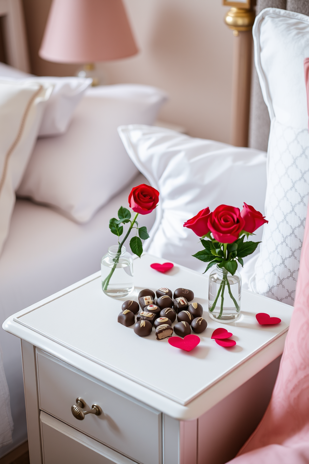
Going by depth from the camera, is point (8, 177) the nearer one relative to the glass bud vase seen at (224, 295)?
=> No.
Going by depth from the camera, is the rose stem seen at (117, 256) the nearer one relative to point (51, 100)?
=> Yes.
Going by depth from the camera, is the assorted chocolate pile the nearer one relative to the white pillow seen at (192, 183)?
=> Yes.
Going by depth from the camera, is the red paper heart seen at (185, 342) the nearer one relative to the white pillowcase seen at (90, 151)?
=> Yes.
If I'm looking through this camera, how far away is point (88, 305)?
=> 141 cm.
